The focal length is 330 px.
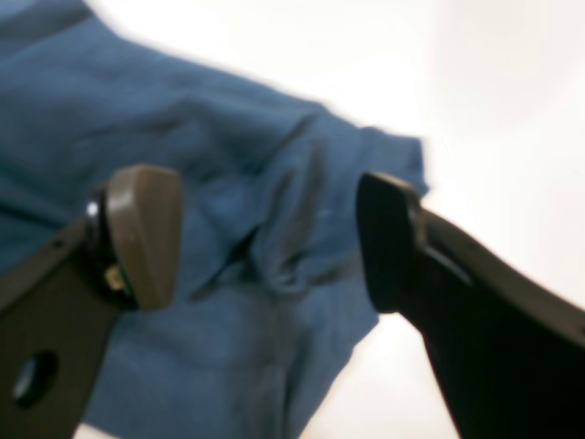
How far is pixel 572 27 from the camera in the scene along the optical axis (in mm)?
206

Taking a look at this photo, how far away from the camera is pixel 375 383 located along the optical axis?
7.29 inches

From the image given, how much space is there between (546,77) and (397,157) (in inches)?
4.13

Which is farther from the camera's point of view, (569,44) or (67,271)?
(569,44)

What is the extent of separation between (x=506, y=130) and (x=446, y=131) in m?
0.037

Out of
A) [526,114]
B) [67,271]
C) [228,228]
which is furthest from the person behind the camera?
[526,114]

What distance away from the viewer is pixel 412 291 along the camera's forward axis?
0.082 meters

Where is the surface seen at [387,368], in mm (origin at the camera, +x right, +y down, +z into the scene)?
(51, 81, 186)

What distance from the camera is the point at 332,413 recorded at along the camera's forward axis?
181mm

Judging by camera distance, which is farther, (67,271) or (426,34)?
(426,34)

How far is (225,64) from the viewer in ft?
0.559

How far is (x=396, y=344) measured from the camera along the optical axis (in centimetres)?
18.7

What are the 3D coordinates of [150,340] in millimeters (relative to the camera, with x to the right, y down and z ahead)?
(-70, 60, 159)

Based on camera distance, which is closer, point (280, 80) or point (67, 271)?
point (67, 271)

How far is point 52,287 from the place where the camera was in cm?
6.2

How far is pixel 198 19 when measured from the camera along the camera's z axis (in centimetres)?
16.8

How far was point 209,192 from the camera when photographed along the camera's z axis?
0.145 meters

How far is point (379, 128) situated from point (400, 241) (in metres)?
0.116

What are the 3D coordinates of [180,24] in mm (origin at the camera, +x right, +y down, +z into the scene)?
(-57, -100, 167)

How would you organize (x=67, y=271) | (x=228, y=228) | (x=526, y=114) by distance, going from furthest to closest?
1. (x=526, y=114)
2. (x=228, y=228)
3. (x=67, y=271)

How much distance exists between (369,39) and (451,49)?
4.8 cm

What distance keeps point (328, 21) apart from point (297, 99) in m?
0.047

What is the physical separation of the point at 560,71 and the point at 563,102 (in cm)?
1.8
